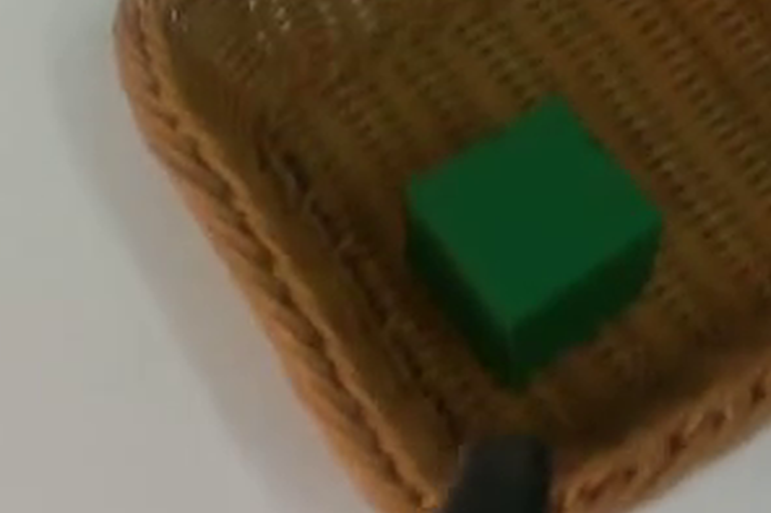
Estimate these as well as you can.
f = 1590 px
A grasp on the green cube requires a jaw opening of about 5.9 centimeters.
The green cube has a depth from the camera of 40.5 centimeters.
